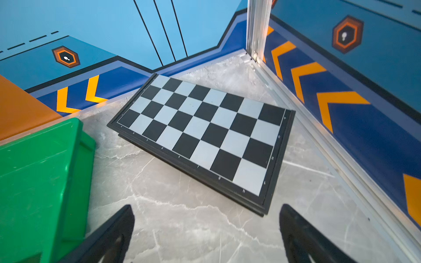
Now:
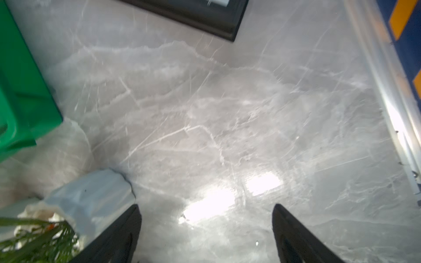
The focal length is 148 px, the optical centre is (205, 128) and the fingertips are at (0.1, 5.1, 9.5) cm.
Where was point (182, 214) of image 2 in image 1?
out of view
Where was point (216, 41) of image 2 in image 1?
[246, 212]
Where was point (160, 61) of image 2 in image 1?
[194, 221]
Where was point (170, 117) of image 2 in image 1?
out of view
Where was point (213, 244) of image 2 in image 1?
out of view
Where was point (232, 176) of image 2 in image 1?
out of view
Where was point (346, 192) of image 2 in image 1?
out of view
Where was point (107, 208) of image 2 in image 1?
out of view
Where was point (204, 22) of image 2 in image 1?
[237, 197]
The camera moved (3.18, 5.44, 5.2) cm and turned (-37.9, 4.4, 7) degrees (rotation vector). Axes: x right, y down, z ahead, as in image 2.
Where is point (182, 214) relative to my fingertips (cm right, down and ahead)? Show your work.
Match in image 1: out of view, so can't triangulate
Depth by eye ~ 21.6 cm
Right of the camera ~ -3.4 cm
Down from the camera ~ 11.7 cm
From the fingertips = (right, down, depth) - fingertips = (-3.4, 11.7, 21.6) - (0.1, 5.1, 9.5) = (-3.5, 6.6, 12.1) cm
Would the fingertips close on that exact spot? no
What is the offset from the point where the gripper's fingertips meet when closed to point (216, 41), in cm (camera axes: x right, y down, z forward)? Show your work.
Match in image 1: (246, 212)
Lens distortion: small, but non-square pixels can throw off triangulation
Depth by eye ~ 18.7 cm
Right of the camera ~ 1.3 cm
Down from the camera ~ -10.3 cm
From the fingertips = (right, down, depth) - fingertips = (1.3, -10.3, 18.7) - (0.1, 5.1, 9.5) = (1.2, -15.4, 9.2) cm
Would the fingertips close on that exact spot? no
